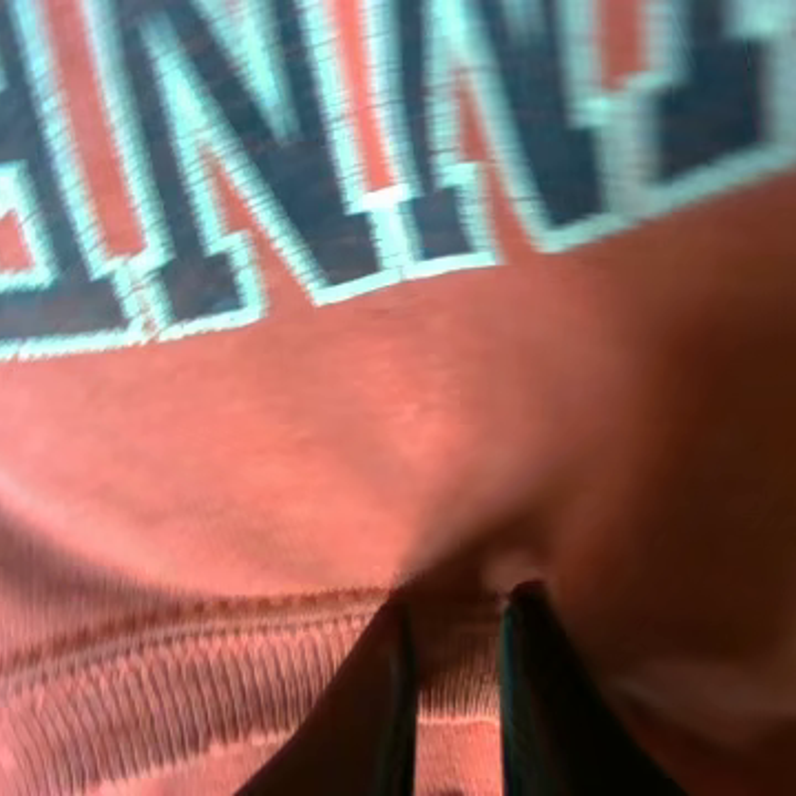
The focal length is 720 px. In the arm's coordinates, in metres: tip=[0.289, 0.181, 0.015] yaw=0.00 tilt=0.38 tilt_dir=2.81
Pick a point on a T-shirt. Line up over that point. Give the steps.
T-shirt: at (339, 301)
Where the gripper would land: (464, 636)
Offset right in the image ≈ -0.020 m
Offset up in the image ≈ 0.045 m
Image right, in the arm's axes = (cos(yaw), sin(yaw)) = (cos(0.00), sin(0.00)) = (1.000, 0.000)
Image up, in the arm's axes = (-sin(yaw), cos(yaw)) = (0.000, 1.000)
Move = offset right × image right + offset up × image up = -0.020 × (1.000, 0.000) + 0.045 × (0.000, 1.000) = (-0.020, 0.045) m
New position = tip + move = (0.289, 0.181) + (-0.020, 0.045) = (0.269, 0.226) m
Length of the move = √((-0.020)² + 0.045²) = 0.049 m
Lined up already (within 0.02 m)? 0.049 ≥ 0.02, so no
